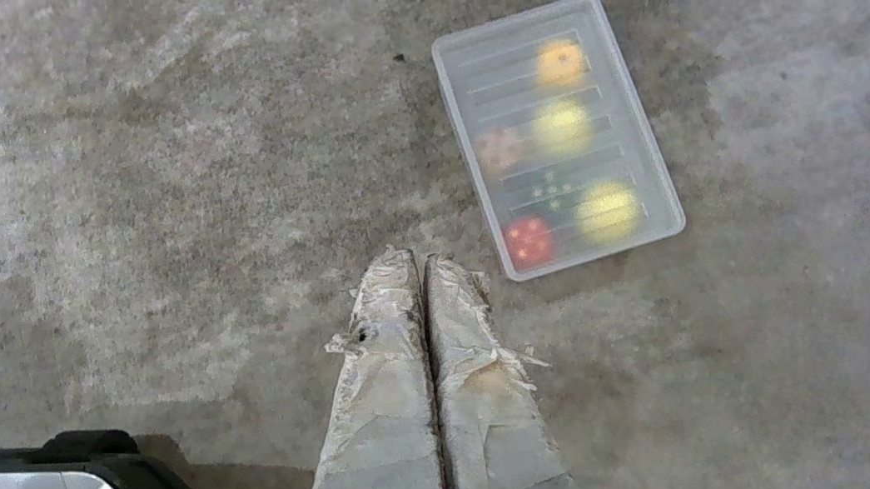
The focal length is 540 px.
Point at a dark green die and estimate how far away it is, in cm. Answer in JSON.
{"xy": [546, 190], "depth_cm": 56.6}
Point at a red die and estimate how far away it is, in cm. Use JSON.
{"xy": [528, 242], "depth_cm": 56.1}
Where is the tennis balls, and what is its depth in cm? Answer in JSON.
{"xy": [609, 212], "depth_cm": 55.7}
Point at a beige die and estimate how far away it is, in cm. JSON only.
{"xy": [501, 147], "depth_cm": 57.2}
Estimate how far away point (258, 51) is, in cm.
66.7
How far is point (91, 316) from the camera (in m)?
0.64
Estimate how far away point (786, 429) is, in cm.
57.4
